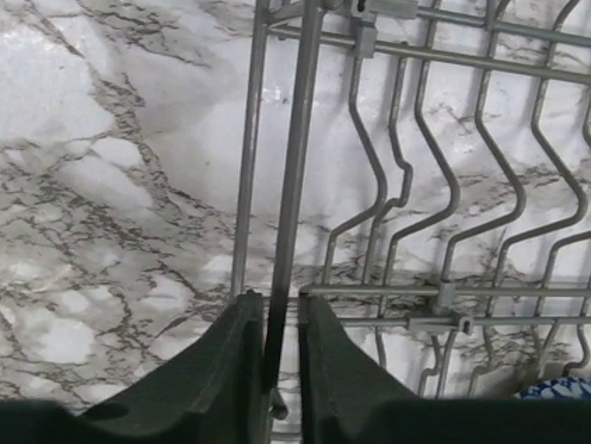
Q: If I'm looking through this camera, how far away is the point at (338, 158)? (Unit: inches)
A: 9.0 in.
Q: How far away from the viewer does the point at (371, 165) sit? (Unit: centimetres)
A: 23.1 cm.
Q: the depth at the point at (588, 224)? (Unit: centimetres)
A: 27.2 cm.
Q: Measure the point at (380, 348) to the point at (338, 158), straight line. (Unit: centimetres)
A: 9.6 cm.
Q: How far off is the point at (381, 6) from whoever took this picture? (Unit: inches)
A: 8.2 in.
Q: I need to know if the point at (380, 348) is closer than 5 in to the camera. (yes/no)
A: No.
